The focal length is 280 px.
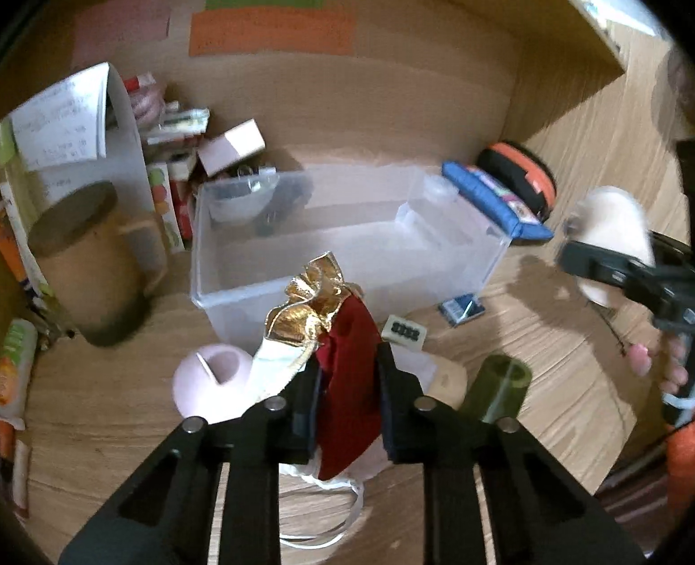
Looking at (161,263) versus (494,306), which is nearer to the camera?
(161,263)

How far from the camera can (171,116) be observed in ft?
0.652

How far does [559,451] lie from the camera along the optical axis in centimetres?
14.6

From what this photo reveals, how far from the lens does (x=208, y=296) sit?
136 millimetres

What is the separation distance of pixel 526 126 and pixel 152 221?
54.5 centimetres

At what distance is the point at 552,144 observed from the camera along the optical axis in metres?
0.314

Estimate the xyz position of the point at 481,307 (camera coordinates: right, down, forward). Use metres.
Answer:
(0.133, 0.025, 0.253)

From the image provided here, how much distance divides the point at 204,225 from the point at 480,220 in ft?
0.829

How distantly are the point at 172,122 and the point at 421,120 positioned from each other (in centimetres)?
34.5

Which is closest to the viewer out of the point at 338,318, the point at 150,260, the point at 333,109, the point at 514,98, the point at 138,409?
the point at 338,318

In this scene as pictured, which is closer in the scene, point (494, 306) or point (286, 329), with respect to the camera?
point (286, 329)

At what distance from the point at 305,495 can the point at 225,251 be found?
9.51 inches

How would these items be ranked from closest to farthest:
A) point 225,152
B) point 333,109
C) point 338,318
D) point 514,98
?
1. point 338,318
2. point 225,152
3. point 333,109
4. point 514,98

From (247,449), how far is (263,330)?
0.399ft

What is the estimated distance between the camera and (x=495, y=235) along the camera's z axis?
0.231 metres

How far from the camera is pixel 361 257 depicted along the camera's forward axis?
0.293 metres

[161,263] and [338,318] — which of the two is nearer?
[338,318]

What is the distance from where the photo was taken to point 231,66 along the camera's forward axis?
0.763 ft

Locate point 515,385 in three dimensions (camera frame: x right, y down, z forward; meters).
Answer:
(0.106, 0.065, 0.142)

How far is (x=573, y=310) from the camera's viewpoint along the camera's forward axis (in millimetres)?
276

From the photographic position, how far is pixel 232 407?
12.7 cm

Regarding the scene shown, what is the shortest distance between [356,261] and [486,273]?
135 mm

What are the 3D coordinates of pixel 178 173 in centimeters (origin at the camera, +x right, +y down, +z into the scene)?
(-16.3, -10.4, 21.4)
